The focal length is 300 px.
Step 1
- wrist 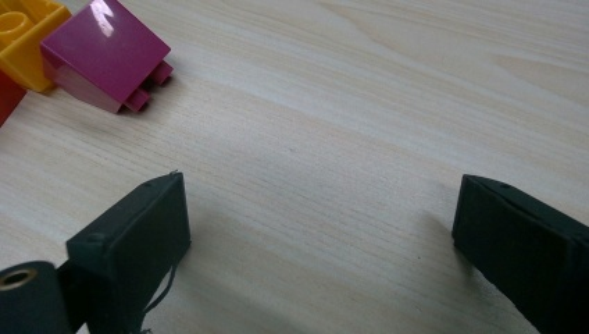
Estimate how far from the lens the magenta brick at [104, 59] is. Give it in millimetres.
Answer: 108
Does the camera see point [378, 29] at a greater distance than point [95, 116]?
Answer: yes
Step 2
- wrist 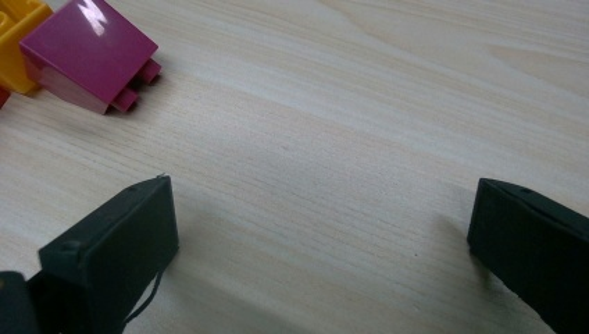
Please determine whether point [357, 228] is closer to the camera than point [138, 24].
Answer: yes
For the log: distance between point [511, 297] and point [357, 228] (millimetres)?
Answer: 50
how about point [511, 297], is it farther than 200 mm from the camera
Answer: no
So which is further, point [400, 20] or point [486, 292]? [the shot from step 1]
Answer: point [400, 20]
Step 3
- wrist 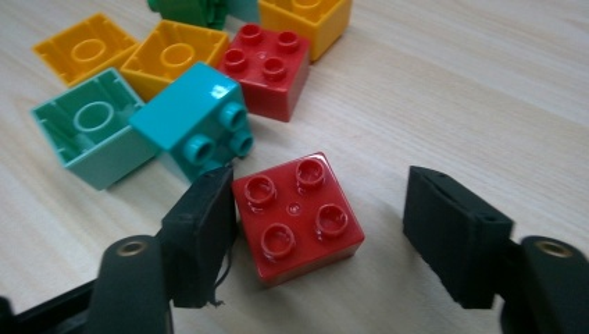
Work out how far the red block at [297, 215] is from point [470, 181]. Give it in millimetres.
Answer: 71
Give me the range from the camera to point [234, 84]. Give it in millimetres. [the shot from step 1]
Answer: 131
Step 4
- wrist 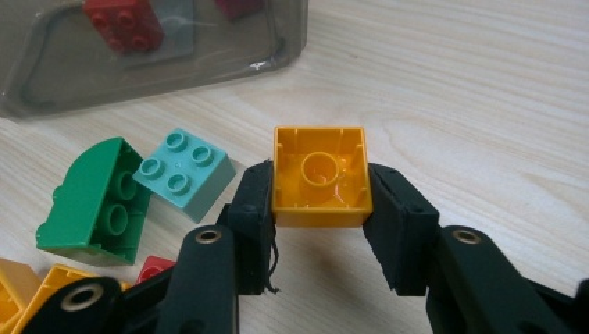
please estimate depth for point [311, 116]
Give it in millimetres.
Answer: 168
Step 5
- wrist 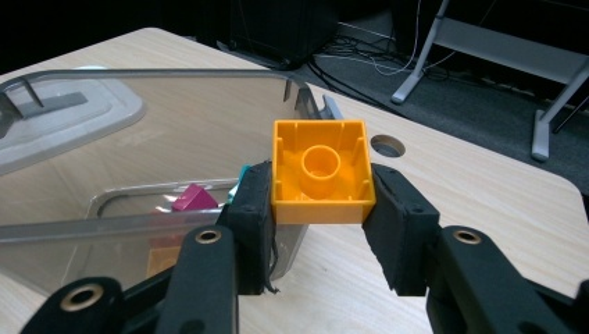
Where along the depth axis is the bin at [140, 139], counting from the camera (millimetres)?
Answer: 295
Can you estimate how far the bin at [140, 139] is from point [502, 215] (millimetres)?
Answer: 413
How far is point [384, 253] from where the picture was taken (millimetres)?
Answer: 85
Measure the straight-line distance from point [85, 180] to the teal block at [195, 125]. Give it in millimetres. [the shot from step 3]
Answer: 47
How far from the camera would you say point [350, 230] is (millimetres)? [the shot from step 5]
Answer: 319
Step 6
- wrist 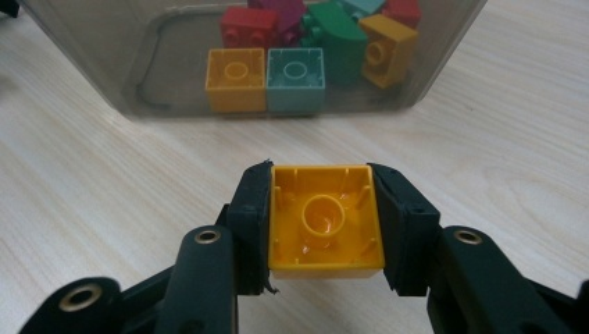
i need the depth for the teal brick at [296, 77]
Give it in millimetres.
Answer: 156
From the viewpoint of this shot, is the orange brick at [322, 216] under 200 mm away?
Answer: yes
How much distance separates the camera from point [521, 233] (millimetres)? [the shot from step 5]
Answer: 341
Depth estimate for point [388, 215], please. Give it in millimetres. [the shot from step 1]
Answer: 106
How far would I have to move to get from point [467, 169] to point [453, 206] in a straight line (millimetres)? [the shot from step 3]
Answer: 60
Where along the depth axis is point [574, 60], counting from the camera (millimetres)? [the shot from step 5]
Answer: 1550
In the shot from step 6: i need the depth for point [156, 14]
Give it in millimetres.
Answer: 120
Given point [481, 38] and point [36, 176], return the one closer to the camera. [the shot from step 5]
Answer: point [36, 176]
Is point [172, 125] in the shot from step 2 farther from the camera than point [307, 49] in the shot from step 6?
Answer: no
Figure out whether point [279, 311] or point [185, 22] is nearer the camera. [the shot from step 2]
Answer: point [279, 311]
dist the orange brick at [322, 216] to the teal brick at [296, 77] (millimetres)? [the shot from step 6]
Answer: 87
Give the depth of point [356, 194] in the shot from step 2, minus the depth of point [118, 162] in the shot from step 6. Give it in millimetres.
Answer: -58
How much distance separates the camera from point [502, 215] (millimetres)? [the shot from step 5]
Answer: 358
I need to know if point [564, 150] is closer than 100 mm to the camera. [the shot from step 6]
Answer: no
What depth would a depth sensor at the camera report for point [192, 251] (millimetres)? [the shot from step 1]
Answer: 99
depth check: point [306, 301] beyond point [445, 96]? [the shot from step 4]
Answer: no
